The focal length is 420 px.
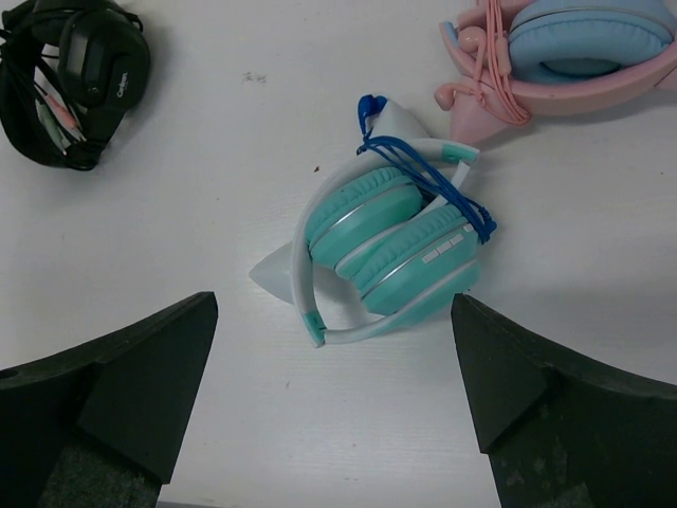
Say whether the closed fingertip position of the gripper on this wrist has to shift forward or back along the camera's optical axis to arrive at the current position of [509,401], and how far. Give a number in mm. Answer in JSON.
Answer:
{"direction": "back", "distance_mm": 52}

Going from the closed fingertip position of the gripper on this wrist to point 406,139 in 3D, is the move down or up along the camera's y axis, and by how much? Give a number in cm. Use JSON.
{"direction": "up", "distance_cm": 9.6}

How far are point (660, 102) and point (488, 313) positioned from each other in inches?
9.96

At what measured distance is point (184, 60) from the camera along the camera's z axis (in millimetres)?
405

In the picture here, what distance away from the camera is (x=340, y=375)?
0.34m

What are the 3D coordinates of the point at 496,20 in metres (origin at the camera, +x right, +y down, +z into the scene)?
(0.093, -0.144, 0.257)

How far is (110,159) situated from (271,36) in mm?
213

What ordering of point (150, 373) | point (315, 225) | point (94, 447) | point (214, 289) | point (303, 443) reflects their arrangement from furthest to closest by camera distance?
1. point (214, 289)
2. point (303, 443)
3. point (315, 225)
4. point (150, 373)
5. point (94, 447)

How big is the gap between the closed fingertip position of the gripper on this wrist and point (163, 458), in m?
0.07

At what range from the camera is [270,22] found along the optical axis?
0.37 meters

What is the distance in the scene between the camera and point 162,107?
0.41 meters

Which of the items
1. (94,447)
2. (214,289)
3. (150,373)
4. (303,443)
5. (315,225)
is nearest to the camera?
(94,447)

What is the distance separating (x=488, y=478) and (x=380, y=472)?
0.265 feet

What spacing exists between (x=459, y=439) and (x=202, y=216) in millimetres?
291

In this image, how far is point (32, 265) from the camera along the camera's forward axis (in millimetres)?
465

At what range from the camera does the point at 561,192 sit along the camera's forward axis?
0.29 m

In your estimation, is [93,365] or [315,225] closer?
[93,365]

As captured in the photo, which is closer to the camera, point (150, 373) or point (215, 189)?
point (150, 373)

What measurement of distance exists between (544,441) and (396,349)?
0.25m

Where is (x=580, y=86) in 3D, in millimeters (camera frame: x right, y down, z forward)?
(136, -96, 240)

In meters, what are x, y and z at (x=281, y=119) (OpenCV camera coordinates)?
(-0.058, -0.116, 0.365)

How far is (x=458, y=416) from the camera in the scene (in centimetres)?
30.5

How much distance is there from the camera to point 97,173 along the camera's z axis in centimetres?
43.7

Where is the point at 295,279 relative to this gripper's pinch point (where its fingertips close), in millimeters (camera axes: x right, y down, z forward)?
(-30, 1, 138)

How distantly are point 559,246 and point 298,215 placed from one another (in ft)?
0.67

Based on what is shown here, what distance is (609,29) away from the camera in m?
0.22

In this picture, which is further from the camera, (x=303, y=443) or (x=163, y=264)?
(x=163, y=264)
